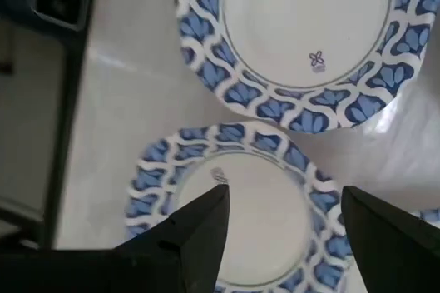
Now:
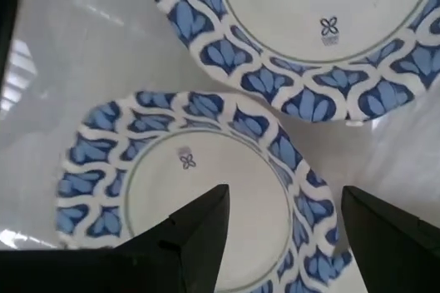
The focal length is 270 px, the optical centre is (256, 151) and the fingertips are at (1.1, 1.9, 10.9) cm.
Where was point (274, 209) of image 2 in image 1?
[293, 206]
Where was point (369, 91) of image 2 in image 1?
[352, 105]
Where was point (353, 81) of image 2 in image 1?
[339, 98]
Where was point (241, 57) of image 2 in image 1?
[253, 93]
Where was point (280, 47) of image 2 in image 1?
[282, 80]
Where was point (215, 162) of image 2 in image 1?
[243, 174]
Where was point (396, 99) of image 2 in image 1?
[373, 107]
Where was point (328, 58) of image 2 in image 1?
[320, 82]
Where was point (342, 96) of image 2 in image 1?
[332, 111]
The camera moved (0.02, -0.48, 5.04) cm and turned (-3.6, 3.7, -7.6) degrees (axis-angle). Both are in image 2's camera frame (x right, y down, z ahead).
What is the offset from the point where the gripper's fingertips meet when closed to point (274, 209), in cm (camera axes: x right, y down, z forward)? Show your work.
Match in image 1: (293, 206)
Lens distortion: small
With the camera's turn undone = (293, 206) rotated by (3.6, -3.7, 7.6) degrees = (269, 191)
Parallax in y = 191 - 209 = -18 px
Pixels from centre = 191 - 151 = 40 px
Depth = (focal length × move down - pixels from centre × move ahead) / parallax = (270 × (-0.48) - 40 × 5.04) / (-18) = (-129.6 - 201.6) / (-18) = -331.2 / (-18) = 18.4 cm
Right of the camera = (x - centre x) × depth / focal length = (274 - 256) × 18.4 / 270 = 1.2 cm
Down from the camera = (y - centre y) × depth / focal length = (209 - 151) × 18.4 / 270 = 4.0 cm
Offset = (right, down, depth) - fingertips = (1.2, 4.0, 18.4) - (1.1, 1.9, 10.9) = (0.1, 2.1, 7.5) cm
Would closing now pinch that exact spot? no
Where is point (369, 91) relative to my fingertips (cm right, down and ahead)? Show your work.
Match in image 1: (352, 105)
Lens distortion: small
With the camera's turn undone = (352, 105) rotated by (3.6, -3.7, 7.6) degrees = (340, 100)
Parallax in x = 340 - 369 = -29 px
Pixels from centre = 340 - 256 = 84 px
Depth = (focal length × move right - pixels from centre × move ahead) / parallax = (270 × 0.02 - 84 × 5.04) / (-29) = (5.4 - 423.36) / (-29) = -417.96 / (-29) = 14.4 cm
Right of the camera = (x - centre x) × depth / focal length = (369 - 256) × 14.4 / 270 = 6.0 cm
Down from the camera = (y - centre y) × depth / focal length = (91 - 151) × 14.4 / 270 = -3.2 cm
Offset = (right, down, depth) - fingertips = (6.0, -3.2, 14.4) - (1.1, 1.9, 10.9) = (4.9, -5.1, 3.5) cm
Would closing now pinch that exact spot? no
